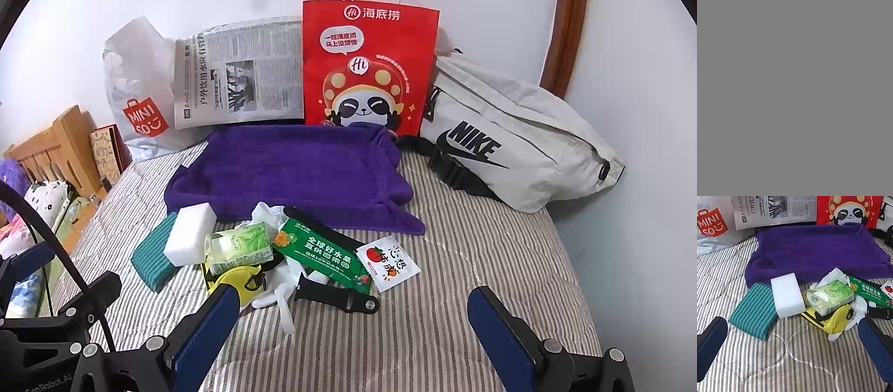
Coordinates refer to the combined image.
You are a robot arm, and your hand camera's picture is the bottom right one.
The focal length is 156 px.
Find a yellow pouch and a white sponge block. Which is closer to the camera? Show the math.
Yellow pouch: pixel (836, 319), depth ≈ 24.2 cm
White sponge block: pixel (787, 295), depth ≈ 27.7 cm
Comparison: 24.2 < 27.7
Closer: yellow pouch
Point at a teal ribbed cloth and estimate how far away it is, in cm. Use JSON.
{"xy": [754, 313], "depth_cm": 29.0}
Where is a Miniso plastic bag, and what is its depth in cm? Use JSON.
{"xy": [704, 211], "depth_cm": 35.2}
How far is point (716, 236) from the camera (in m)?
0.433
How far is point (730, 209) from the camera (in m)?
0.399
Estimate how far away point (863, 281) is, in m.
0.329
